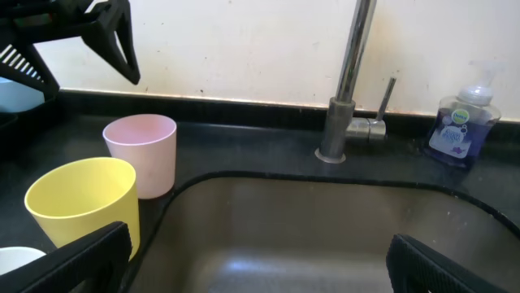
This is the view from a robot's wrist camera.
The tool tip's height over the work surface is 148 millimetres.
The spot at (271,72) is 96 millimetres above the work surface.
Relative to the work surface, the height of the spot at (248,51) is 126 millimetres.
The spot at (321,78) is 92 millimetres above the work surface.
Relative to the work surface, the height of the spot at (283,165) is 0 millimetres.
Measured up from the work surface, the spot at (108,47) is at 173 millimetres.
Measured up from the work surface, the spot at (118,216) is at 63 millimetres.
